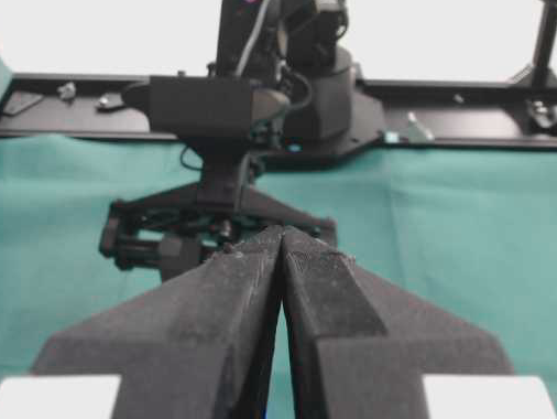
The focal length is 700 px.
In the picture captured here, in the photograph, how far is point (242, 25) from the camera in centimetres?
44.7

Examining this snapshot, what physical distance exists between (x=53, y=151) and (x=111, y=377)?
0.666m

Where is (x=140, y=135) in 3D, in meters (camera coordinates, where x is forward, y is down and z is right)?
(0.708, -0.075, -0.139)

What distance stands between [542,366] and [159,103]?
1.027ft

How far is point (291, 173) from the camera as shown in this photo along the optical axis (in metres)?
0.659

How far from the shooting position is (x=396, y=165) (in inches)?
26.45

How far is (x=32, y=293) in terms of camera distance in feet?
1.704

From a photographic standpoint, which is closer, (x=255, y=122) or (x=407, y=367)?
(x=407, y=367)

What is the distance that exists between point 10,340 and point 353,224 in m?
0.286

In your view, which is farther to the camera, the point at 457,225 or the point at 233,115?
the point at 457,225

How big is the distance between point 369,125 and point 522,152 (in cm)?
15.3

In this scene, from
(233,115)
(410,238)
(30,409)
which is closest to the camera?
(30,409)

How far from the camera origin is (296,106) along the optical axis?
24.64 inches

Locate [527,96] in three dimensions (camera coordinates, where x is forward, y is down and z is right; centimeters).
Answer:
(79.5, -12.8, 28.2)

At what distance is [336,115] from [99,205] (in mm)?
241

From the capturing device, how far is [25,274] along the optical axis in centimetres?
53.7

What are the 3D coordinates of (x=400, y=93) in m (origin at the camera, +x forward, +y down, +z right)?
(0.800, -0.132, 0.138)

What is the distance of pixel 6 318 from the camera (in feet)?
1.635

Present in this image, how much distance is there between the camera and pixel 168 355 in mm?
56

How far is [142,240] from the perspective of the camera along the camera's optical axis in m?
0.404

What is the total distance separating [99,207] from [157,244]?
0.234 meters

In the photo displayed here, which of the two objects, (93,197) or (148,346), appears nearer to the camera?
(148,346)

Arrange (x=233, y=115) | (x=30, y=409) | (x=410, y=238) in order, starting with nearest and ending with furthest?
1. (x=30, y=409)
2. (x=233, y=115)
3. (x=410, y=238)
